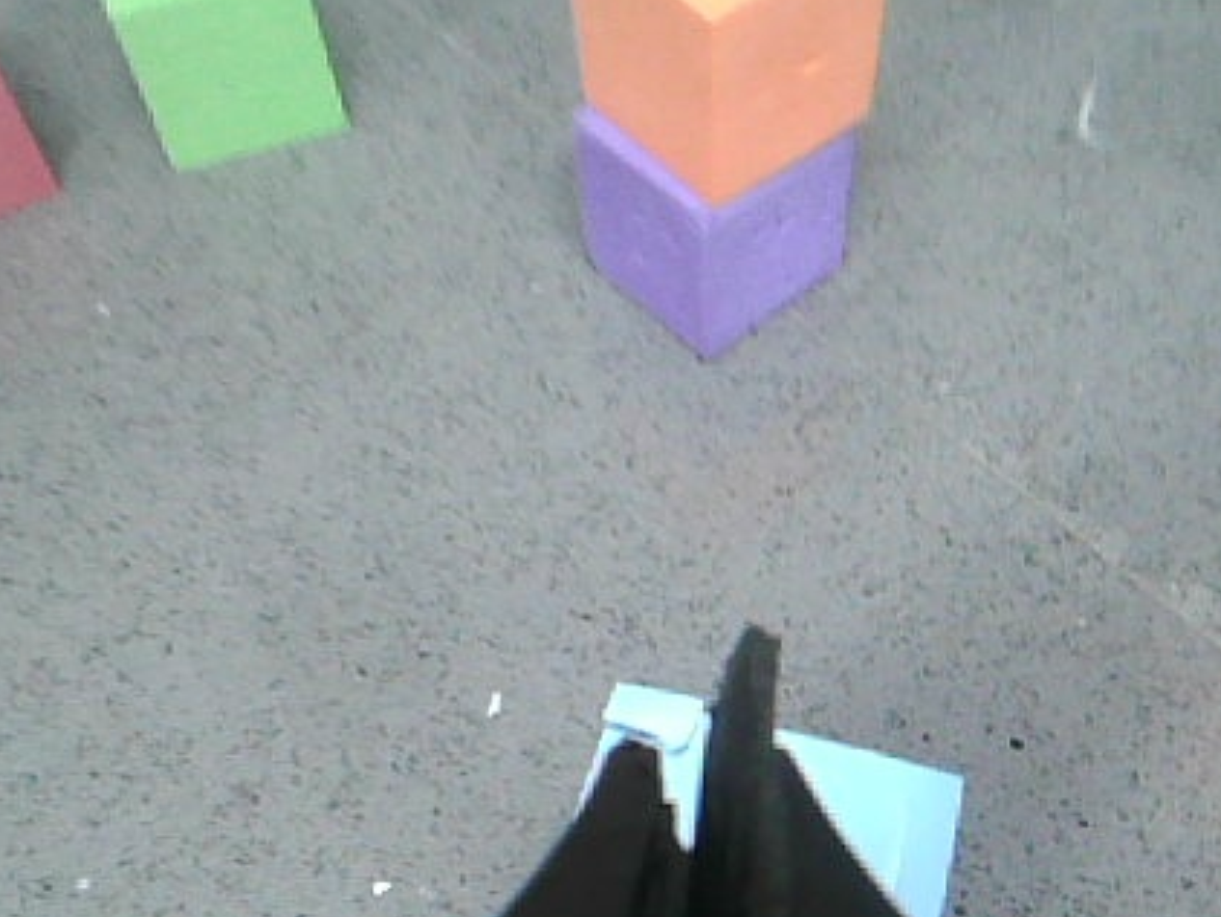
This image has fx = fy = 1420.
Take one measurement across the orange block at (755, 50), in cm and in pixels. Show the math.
True span: about 8.1 cm
Edges: (580, 50), (878, 50)
Apparent span = 878 - 580 = 298 px
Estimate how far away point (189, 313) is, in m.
0.449
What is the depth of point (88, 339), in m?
0.444
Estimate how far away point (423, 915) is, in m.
0.344
